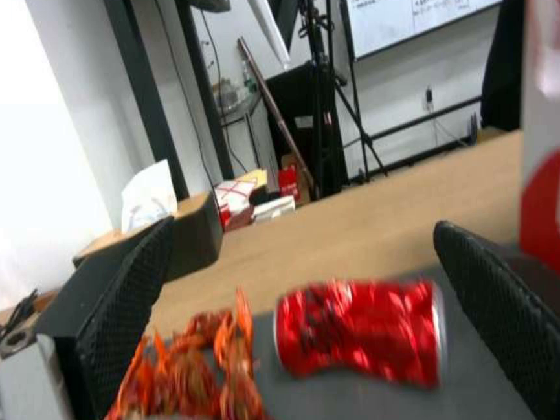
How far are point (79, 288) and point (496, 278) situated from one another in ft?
0.38

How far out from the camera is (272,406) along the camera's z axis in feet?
0.95

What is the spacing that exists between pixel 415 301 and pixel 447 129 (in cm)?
263.3

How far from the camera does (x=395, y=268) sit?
38.9 cm

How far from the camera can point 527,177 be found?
0.28 m

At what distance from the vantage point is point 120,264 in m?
0.09

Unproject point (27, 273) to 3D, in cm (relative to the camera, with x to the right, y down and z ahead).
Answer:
(-53.7, 10.1, 65.4)

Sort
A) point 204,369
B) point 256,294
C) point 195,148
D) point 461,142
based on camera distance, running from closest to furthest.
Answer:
point 204,369
point 256,294
point 195,148
point 461,142

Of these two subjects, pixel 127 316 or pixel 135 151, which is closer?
pixel 127 316

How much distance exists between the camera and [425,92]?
96.08 inches

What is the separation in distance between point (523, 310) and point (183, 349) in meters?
0.34

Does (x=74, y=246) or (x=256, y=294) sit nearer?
(x=256, y=294)

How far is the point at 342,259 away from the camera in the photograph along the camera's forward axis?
1.446 ft

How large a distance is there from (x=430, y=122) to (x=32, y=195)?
8.510ft

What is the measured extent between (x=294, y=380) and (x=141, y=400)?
153mm

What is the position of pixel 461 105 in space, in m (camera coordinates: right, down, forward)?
(1.424, -0.615, 2.472)

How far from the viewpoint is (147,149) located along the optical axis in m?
0.81

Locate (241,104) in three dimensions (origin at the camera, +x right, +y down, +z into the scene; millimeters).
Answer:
(-218, -444, 1761)

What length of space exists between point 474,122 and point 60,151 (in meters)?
2.76

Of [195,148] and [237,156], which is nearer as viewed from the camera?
[195,148]

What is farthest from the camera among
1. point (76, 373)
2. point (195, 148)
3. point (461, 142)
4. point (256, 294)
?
point (461, 142)

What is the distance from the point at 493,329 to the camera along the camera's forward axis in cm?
9.1

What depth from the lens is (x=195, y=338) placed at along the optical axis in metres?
0.36
